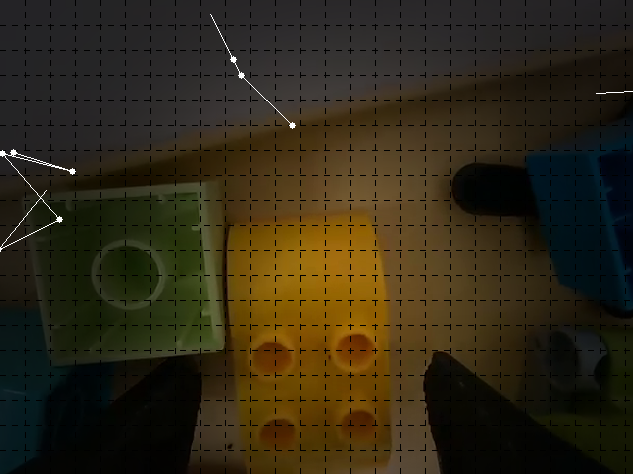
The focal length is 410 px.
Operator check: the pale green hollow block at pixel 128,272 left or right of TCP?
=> left
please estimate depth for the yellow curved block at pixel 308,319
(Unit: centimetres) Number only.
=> 8.3
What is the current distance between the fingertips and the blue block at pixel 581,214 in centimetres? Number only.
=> 6.7
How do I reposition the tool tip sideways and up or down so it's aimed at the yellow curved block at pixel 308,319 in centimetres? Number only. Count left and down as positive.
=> 0.1, -2.0
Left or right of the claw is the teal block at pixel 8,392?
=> left
